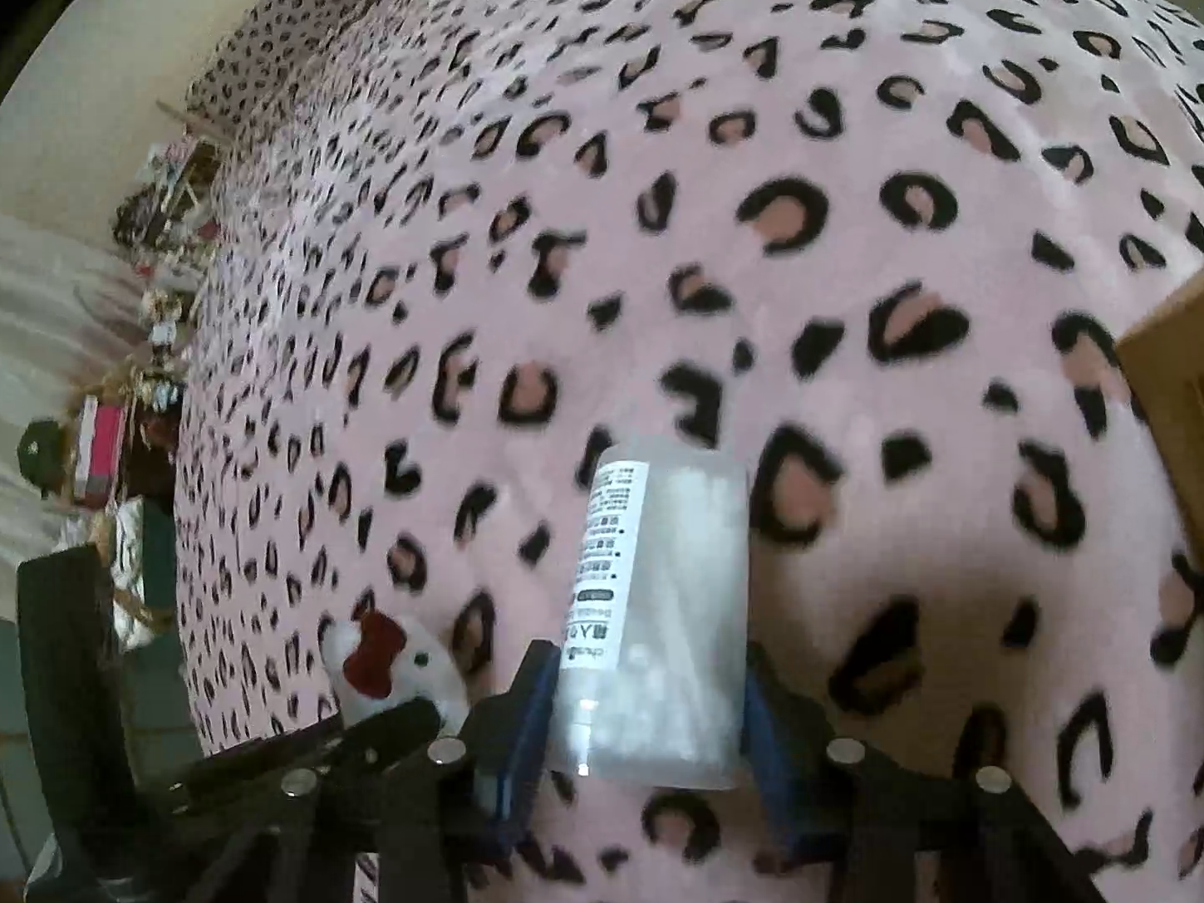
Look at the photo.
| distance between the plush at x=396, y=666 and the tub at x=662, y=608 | 9.8 centimetres |
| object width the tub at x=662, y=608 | 4.1 centimetres |
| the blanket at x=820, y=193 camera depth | 15.3 centimetres |
